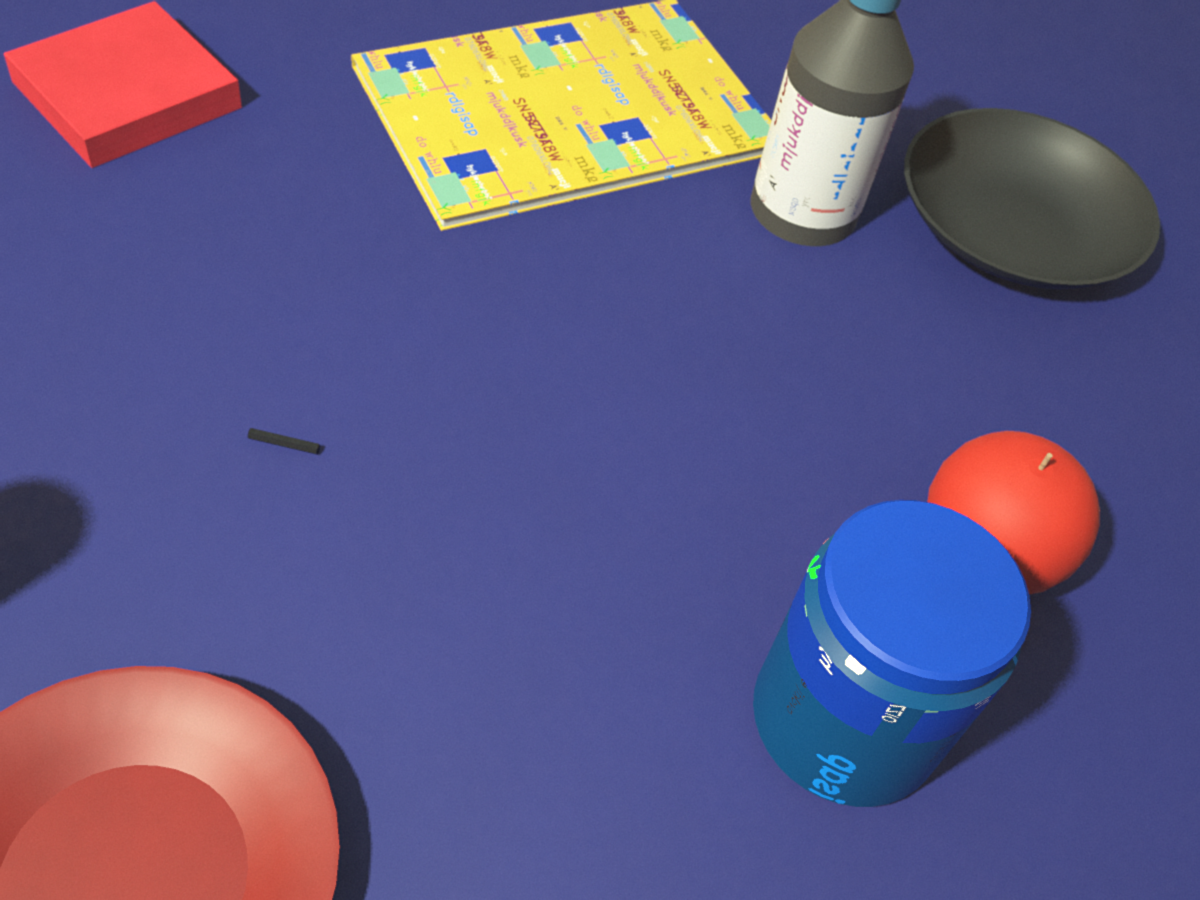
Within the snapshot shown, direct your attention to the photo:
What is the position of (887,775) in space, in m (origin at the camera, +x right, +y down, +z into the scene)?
(0.120, 0.136, 0.527)

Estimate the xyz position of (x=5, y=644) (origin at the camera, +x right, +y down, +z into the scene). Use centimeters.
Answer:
(-26.3, 8.6, 55.9)

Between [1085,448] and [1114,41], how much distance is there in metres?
0.42

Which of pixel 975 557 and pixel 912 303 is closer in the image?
pixel 975 557

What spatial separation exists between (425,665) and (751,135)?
42.8 cm

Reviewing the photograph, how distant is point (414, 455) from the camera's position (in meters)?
0.65

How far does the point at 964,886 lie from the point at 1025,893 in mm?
27

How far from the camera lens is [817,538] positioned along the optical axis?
2.119ft

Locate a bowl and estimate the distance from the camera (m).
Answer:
[1030,198], 0.825 m

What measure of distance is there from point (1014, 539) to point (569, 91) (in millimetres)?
424

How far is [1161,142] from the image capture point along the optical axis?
2.906ft

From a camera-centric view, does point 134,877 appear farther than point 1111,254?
No

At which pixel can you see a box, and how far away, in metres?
[123,82], 0.761 metres

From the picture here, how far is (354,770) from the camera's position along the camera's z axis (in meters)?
0.54

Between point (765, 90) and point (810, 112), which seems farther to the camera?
point (765, 90)

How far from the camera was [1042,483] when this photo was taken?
0.59 meters

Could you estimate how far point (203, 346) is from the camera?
67.4cm

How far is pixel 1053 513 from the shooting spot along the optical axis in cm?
58.4

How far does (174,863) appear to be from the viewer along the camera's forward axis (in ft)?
1.66
